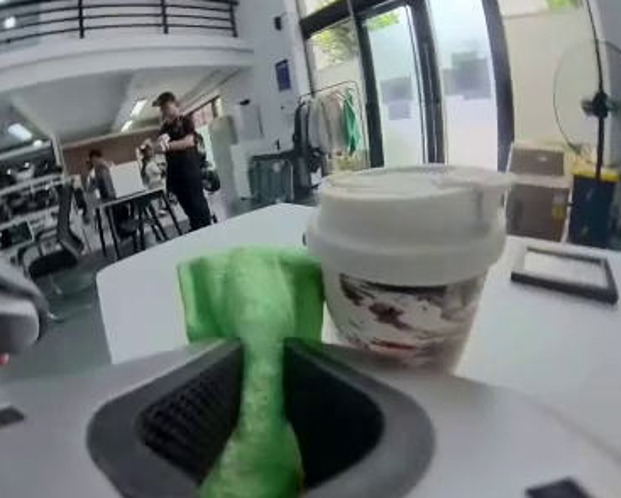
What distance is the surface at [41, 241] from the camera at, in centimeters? Looks like 141.4 centimeters.
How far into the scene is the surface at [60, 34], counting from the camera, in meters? 1.644 meters, roughly.
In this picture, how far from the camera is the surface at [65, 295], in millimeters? The depth is 1716 millimeters.
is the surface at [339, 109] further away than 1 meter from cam yes
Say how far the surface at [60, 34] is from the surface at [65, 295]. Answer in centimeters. It comes to 348.2 centimeters.
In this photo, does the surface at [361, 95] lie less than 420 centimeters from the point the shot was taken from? yes
